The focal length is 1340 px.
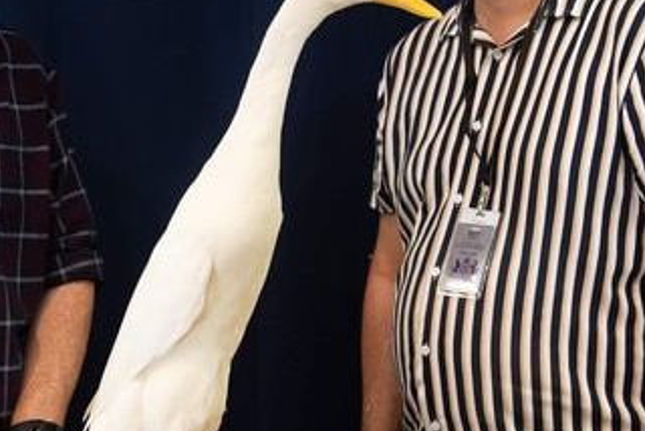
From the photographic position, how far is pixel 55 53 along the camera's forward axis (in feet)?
7.16

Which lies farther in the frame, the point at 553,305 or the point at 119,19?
the point at 119,19

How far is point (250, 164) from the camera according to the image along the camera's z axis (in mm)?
1380

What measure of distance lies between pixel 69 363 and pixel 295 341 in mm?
569

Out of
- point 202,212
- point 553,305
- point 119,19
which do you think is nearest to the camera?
point 202,212

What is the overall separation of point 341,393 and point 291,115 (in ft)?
1.56

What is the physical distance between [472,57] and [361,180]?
0.47 m

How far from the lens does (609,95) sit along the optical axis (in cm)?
168

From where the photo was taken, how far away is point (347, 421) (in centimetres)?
228

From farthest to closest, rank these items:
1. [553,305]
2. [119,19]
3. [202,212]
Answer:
[119,19] → [553,305] → [202,212]

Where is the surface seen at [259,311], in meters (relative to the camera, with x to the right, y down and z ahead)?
(-0.11, 0.16, 2.24)

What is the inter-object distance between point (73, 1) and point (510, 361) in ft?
3.17

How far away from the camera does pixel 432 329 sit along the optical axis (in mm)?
1736

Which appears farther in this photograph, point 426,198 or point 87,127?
point 87,127

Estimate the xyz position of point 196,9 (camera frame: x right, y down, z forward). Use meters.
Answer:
(-0.21, -0.34, 2.21)

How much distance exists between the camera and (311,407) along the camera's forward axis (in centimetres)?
227

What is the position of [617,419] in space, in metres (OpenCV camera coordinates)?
(0.36, 0.25, 1.69)

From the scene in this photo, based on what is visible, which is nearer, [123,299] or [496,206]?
[496,206]

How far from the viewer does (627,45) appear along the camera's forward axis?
167 cm

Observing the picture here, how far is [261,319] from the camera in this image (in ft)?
7.35

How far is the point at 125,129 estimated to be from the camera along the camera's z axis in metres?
2.22

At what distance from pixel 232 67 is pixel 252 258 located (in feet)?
2.94

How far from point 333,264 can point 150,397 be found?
92 cm
